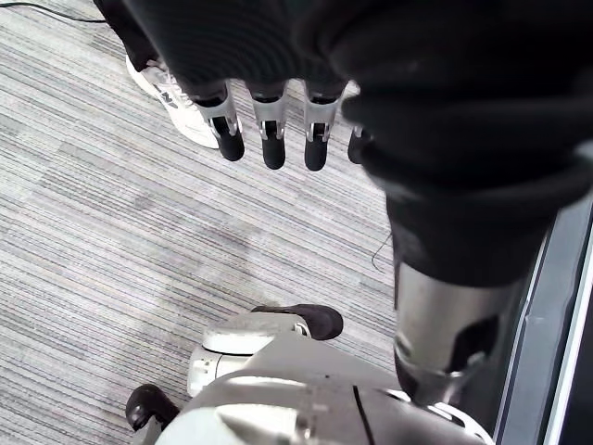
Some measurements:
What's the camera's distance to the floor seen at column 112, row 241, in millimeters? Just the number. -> 519
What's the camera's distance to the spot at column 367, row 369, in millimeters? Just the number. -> 163
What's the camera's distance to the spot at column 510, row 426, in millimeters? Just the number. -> 450
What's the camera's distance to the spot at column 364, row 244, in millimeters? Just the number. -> 600
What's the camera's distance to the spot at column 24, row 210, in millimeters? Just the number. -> 503
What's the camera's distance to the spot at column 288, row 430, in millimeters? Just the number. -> 105
